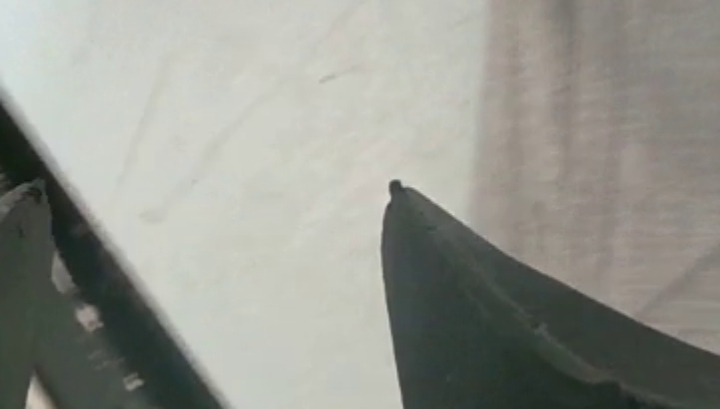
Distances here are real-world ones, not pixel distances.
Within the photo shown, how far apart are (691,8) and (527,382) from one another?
176 mm

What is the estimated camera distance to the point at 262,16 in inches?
11.08

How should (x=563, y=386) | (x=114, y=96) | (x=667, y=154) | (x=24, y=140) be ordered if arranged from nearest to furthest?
(x=563, y=386)
(x=667, y=154)
(x=114, y=96)
(x=24, y=140)

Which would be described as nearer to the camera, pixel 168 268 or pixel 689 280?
pixel 689 280

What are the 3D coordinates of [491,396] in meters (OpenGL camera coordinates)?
(0.013, -0.020, -0.096)

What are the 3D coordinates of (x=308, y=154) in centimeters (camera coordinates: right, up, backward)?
(-1.8, 1.7, -28.5)

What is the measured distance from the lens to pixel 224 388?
0.32m

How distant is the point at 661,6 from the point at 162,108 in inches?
6.51

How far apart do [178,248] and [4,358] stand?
200 mm

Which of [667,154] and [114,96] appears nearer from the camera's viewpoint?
[667,154]

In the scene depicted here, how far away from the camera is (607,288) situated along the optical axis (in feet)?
0.84

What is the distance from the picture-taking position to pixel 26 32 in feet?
1.05

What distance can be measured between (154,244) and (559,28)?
0.16 m

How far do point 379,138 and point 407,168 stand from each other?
1.3 centimetres

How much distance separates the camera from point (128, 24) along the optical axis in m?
0.30

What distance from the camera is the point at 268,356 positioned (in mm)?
306

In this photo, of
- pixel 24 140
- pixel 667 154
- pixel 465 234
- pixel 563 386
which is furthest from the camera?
pixel 24 140

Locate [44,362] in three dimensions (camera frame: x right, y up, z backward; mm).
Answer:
(-129, -65, -346)

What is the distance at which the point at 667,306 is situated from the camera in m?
0.25

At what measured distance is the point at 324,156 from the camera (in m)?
0.28

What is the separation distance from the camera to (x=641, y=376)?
0.259 feet

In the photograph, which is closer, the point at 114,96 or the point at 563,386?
the point at 563,386
